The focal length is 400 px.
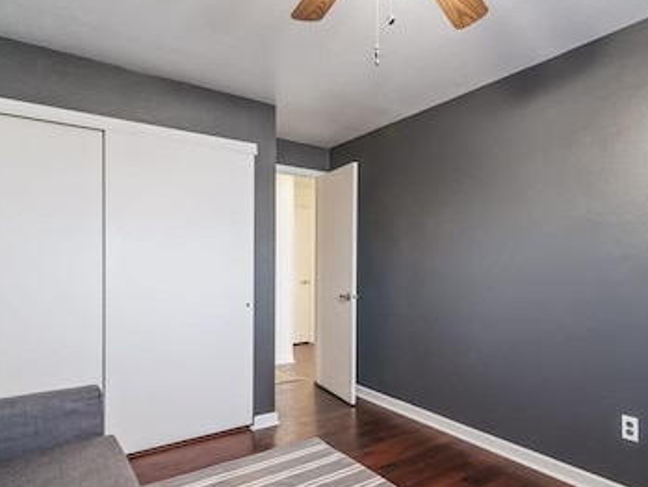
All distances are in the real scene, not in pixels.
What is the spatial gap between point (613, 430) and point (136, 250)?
9.42ft

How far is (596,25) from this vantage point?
186 cm

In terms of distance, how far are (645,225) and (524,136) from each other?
0.86m

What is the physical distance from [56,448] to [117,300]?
0.99 metres

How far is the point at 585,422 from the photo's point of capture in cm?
191

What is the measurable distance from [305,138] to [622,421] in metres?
3.27

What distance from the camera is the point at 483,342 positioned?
250cm

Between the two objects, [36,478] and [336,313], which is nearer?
[36,478]

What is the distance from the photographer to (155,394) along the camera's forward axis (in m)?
2.66

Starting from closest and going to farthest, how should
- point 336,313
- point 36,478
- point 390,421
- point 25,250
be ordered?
point 36,478, point 25,250, point 390,421, point 336,313

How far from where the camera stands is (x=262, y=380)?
9.88 feet

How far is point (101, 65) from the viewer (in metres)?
2.66

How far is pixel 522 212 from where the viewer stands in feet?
7.53

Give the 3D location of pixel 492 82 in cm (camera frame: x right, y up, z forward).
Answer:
(112, 102, 252)

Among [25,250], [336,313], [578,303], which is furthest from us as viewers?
[336,313]

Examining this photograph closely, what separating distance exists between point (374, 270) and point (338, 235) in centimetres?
44

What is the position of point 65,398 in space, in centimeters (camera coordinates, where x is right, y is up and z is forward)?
(-106, -67, 183)

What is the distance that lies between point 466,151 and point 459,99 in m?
0.38

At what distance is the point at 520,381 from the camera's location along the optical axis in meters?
2.24

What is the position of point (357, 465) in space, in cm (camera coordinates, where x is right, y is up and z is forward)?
(22, -130, 226)

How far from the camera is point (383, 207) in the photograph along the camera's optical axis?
3428mm

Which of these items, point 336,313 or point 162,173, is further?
point 336,313

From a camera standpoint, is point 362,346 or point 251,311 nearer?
point 251,311
